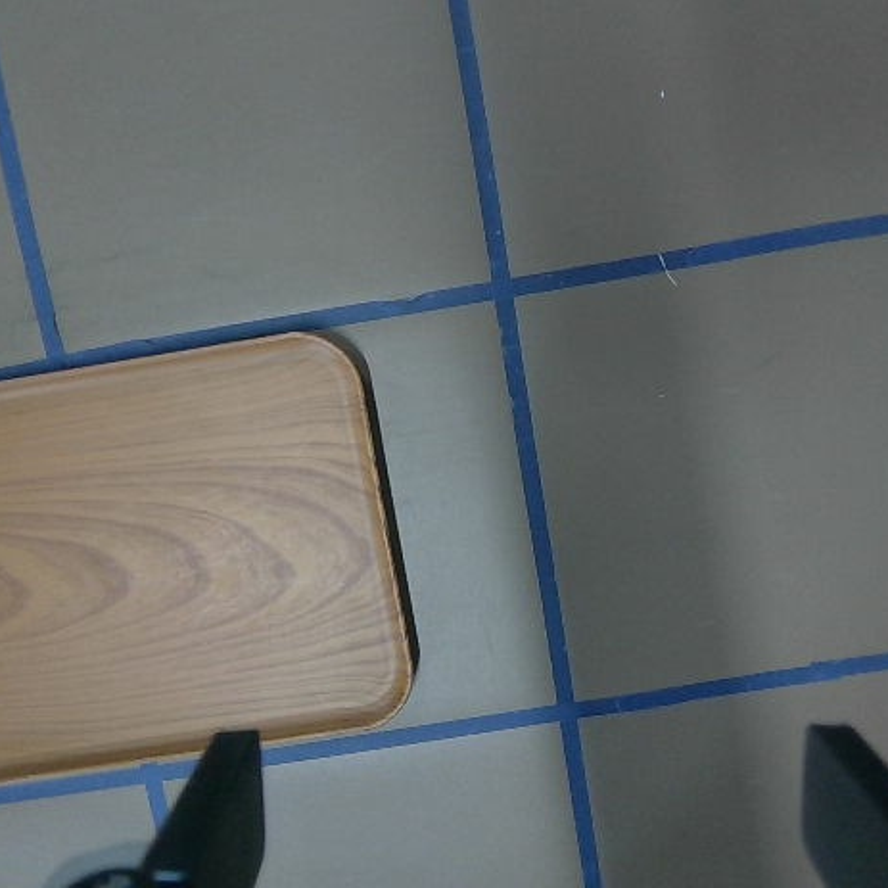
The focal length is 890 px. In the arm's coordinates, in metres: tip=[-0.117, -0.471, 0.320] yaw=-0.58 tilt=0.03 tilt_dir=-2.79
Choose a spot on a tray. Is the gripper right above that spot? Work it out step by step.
Tray: at (110, 562)
Spot straight below the gripper: (493, 456)
Offset right in the image: about -0.213 m
Offset up in the image: about -0.057 m
Image right, in the arm's axes = (cos(yaw), sin(yaw)) = (cos(-0.58), sin(-0.58)) = (0.836, -0.548)
Image up, in the arm's axes = (-sin(yaw), cos(yaw)) = (0.548, 0.836)
Move = offset right * image right + offset up * image up = -0.213 * (0.836, -0.548) + (-0.057) * (0.548, 0.836) = (-0.209, 0.069) m
Goal = tip + move = (-0.117, -0.471) + (-0.209, 0.069) = (-0.326, -0.402) m
Length of the move = sqrt((-0.209)^2 + 0.069^2) = 0.220 m
Lined up (within 0.02 m)? 0.220 >= 0.02, so no
